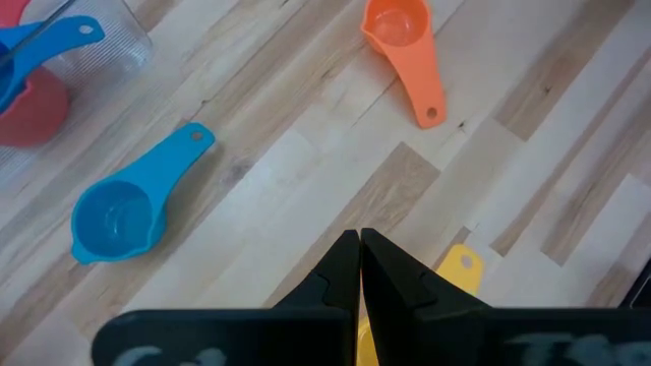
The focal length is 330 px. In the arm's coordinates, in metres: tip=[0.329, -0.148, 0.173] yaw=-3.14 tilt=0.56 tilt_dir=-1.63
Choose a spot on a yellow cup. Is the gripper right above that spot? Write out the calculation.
Yellow cup: at (460, 266)
Going straight down, the gripper lands at: (332, 253)
Error right in the picture ≈ 0.094 m
Error up in the picture ≈ -0.011 m
Picture right, in the arm's axes = (cos(yaw), sin(yaw)) = (cos(-3.14), sin(-3.14)) = (-1.000, -0.002)
Picture up, in the arm's axes = (-sin(yaw), cos(yaw)) = (0.002, -1.000)
Move = error right · picture right + error up · picture up = 0.094 · (-1.000, -0.002) + (-0.011) · (0.002, -1.000) = (-0.094, 0.011) m
New position = tip + move = (0.329, -0.148) + (-0.094, 0.011) = (0.235, -0.137) m
Distance to move = √((-0.094)² + 0.011²) = 0.095 m
Lined up (within 0.02 m)? 0.095 ≥ 0.02, so no
